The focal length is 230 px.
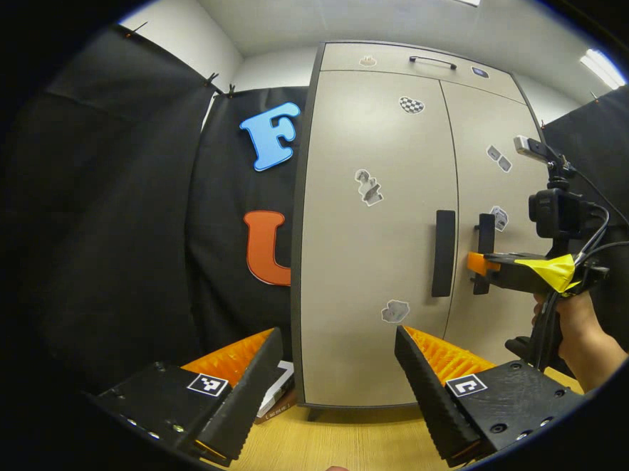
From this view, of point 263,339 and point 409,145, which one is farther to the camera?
point 409,145

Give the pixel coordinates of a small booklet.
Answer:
(276,393)

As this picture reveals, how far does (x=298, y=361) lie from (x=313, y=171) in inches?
14.59

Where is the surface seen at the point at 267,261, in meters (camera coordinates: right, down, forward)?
(-0.173, 0.107, 0.817)

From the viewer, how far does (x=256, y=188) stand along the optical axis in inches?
32.67

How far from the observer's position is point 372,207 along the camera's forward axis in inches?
12.93

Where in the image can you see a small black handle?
(432, 60)

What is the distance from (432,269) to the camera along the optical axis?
1.039ft

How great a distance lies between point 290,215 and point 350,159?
50.8cm

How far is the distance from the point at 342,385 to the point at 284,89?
3.919 ft

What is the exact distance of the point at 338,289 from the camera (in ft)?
1.101

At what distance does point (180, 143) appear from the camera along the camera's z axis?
2.261ft

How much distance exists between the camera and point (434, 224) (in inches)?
12.46

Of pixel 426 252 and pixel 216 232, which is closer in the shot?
pixel 426 252

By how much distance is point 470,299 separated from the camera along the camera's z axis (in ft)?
1.002

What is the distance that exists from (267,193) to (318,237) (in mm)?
553

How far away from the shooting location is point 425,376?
78 millimetres

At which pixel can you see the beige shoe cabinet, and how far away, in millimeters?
(362, 151), 330 millimeters

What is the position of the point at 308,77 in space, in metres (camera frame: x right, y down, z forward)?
(-0.065, -0.855, 0.842)

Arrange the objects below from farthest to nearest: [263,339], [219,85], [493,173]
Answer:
[219,85]
[493,173]
[263,339]
